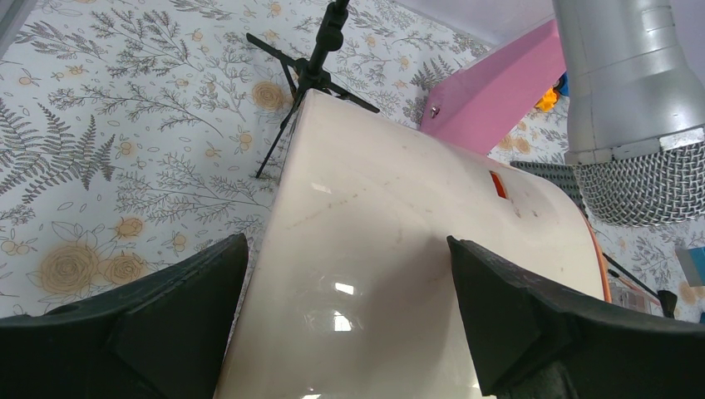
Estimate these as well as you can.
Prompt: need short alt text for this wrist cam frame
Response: Glossy cream object between dark gripper fingers

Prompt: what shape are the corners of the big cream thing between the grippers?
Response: Its visible corners are rounded.

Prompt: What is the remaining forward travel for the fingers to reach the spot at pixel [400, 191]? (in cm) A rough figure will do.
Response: 2 centimetres

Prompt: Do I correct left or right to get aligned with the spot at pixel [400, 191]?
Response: right

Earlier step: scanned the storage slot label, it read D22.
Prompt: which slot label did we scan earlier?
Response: The scanned slot label was D22.

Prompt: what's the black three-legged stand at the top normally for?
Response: holding something up steadily

